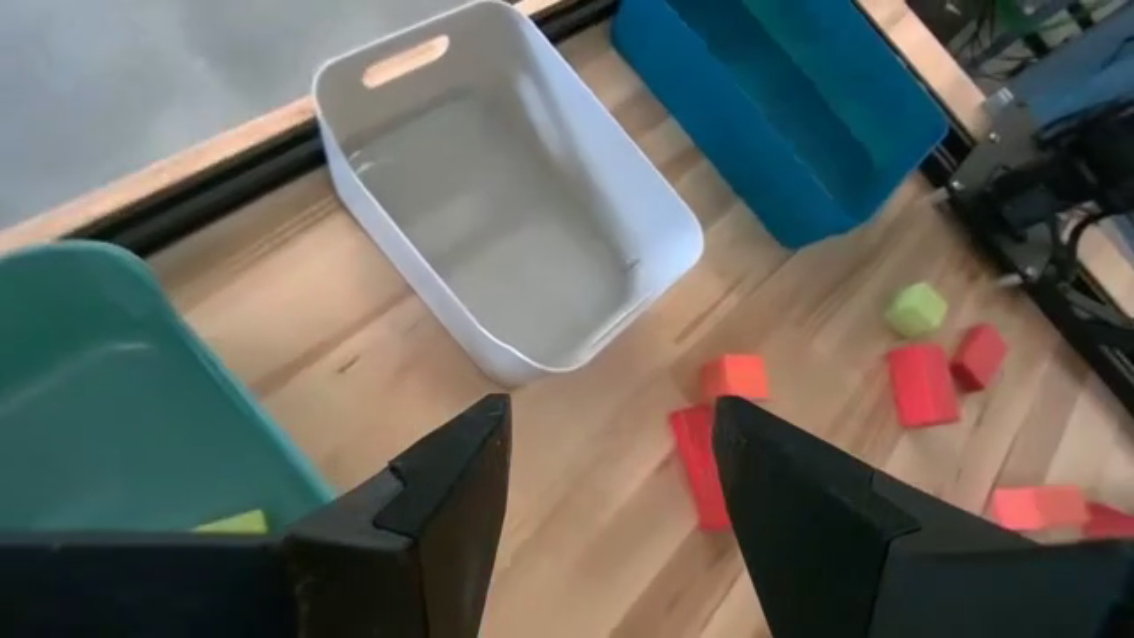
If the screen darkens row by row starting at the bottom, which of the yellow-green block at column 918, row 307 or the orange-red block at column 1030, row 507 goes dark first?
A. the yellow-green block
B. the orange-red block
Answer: B.
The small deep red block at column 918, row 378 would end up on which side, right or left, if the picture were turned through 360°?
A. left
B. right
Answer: B.
